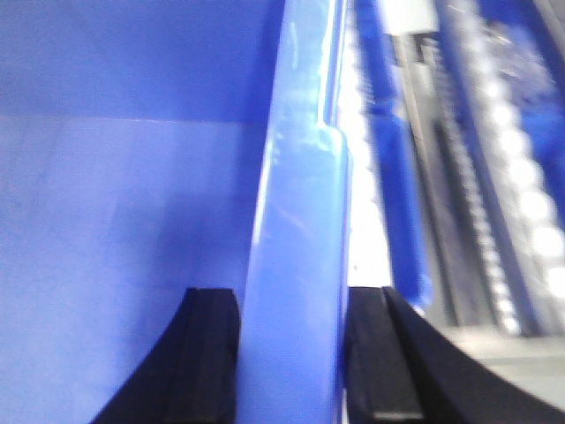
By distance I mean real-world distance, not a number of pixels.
| Euclidean the point at (74, 285)–the point at (530, 302) | 326 mm |
| the point at (495, 397) vs the point at (513, 167) farther | The point at (513, 167) |
| the point at (223, 266) compared to the point at (489, 114), nearer | The point at (223, 266) |
